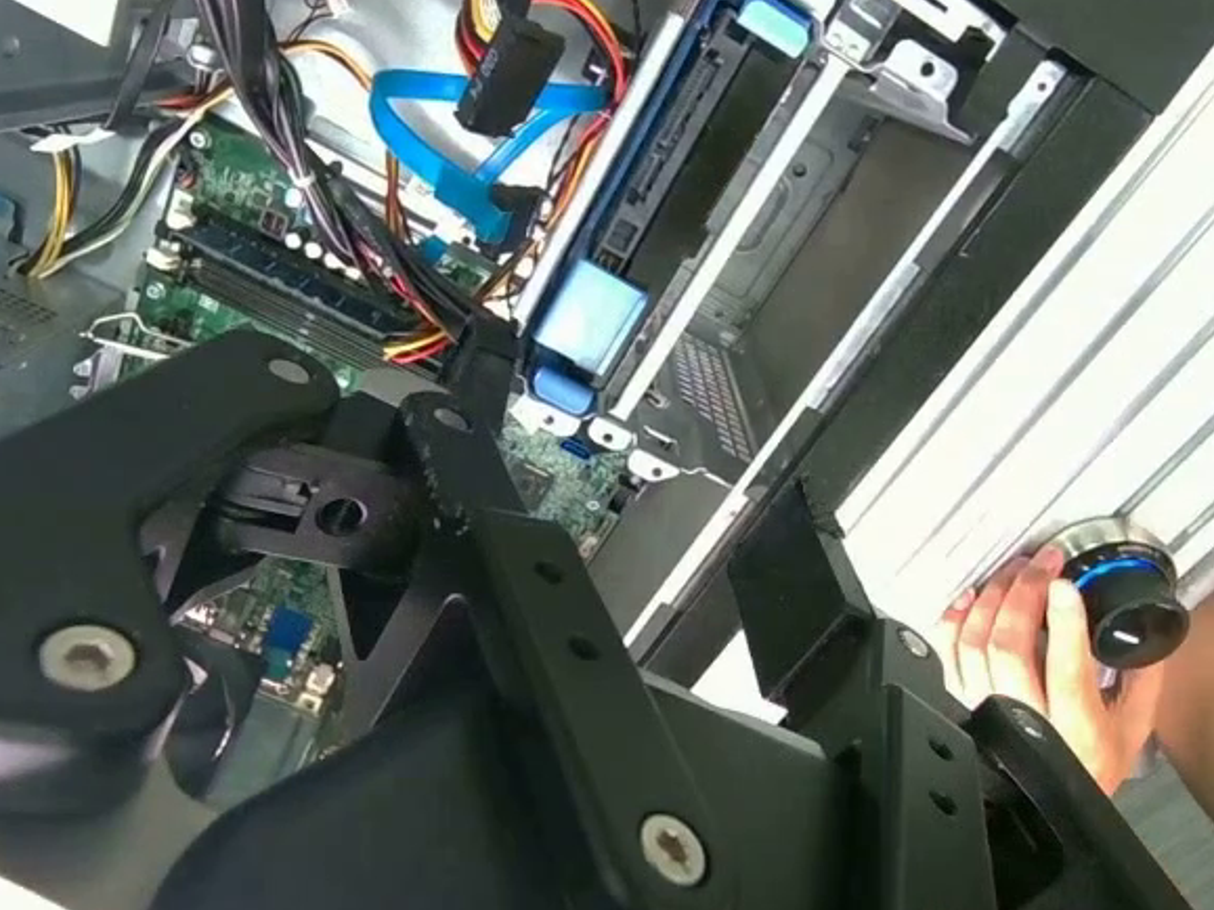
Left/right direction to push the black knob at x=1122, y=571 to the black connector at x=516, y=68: left.
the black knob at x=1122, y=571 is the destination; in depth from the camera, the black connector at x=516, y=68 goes farther
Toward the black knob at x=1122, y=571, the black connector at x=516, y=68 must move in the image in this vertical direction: down.
